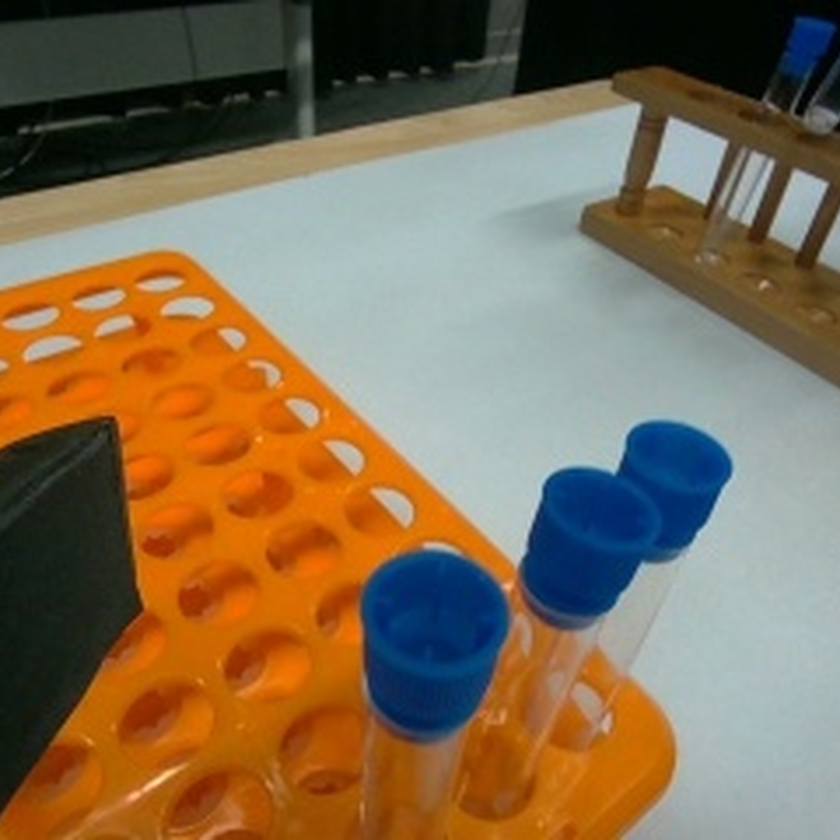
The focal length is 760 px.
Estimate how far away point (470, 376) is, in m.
0.321
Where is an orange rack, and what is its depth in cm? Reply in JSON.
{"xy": [204, 747], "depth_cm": 14.5}
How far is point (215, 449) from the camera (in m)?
0.212
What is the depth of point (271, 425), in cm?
22.3
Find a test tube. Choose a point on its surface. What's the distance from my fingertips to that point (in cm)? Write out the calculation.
Where the fingertips would meet: pixel (488, 472), depth ≈ 11.4 cm
Test tube: pixel (435, 621), depth ≈ 8.6 cm
Ahead = object depth - fingertip depth = 8.6 - 11.4 = -2.8 cm
Right of the fingertips ≈ -0.8 cm
Down from the fingertips ≈ 1.5 cm
Distance = √(ahead² + right² + down²) = √((-2.8)² + (-0.8)² + 1.5²) = 3.3 cm
